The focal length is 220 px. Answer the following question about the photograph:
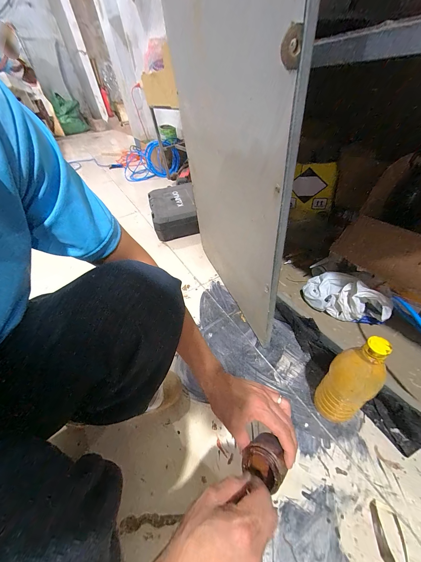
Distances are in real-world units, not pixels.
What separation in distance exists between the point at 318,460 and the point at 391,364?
0.895 feet

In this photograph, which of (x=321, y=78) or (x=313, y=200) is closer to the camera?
(x=321, y=78)

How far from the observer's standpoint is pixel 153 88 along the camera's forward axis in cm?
113.2

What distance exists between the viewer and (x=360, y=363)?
0.34 meters

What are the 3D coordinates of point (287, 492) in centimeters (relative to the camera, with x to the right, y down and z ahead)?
(14.0, 38.2, 39.4)

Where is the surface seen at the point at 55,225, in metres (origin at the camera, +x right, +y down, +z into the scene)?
(-0.184, -0.066, 0.258)

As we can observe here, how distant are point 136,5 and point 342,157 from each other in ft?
7.34

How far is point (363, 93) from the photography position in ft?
1.14

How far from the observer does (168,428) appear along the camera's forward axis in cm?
49.1

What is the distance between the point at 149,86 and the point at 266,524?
5.432 ft

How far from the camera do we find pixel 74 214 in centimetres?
26.6

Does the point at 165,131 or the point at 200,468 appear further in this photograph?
the point at 165,131

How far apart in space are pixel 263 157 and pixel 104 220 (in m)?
0.24

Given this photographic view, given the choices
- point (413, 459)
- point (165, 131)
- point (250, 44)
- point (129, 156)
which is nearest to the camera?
point (250, 44)

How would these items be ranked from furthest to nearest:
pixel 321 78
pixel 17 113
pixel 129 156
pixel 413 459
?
pixel 129 156
pixel 413 459
pixel 321 78
pixel 17 113

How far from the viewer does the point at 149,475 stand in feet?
1.43

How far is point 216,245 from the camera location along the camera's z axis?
71.7cm

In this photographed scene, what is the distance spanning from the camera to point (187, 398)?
20.74 inches

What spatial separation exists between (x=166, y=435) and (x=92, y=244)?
0.44 m

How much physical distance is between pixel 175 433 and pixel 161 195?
1.09 m

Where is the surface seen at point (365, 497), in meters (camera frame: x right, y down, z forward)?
(0.270, 0.375, 0.378)

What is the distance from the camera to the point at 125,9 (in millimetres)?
1811
